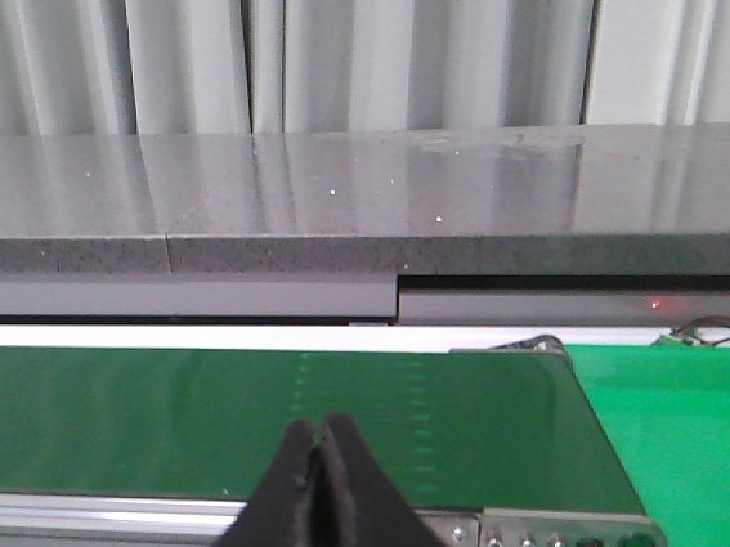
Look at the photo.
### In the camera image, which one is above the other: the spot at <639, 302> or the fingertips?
the spot at <639, 302>

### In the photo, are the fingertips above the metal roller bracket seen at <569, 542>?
yes

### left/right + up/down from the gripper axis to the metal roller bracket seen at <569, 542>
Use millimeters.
right 113 and down 136

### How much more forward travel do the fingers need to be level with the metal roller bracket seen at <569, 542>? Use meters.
0.131

